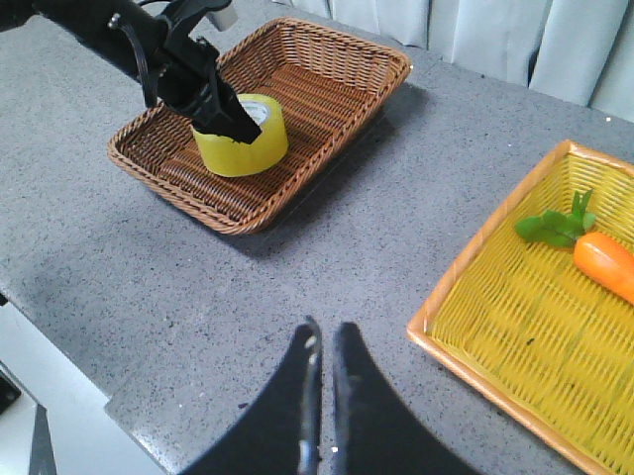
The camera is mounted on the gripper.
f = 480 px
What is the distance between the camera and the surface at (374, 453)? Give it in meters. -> 0.065 m from the camera.
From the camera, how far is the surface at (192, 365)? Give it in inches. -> Roughly 18.6 in from the viewpoint.
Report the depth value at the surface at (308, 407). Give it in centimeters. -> The camera is 7.8 cm from the surface at (308, 407).
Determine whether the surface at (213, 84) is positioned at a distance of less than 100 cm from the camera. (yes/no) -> Yes
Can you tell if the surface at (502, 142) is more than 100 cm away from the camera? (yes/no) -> No
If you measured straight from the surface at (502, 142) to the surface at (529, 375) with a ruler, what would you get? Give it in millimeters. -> My estimate is 300 mm.
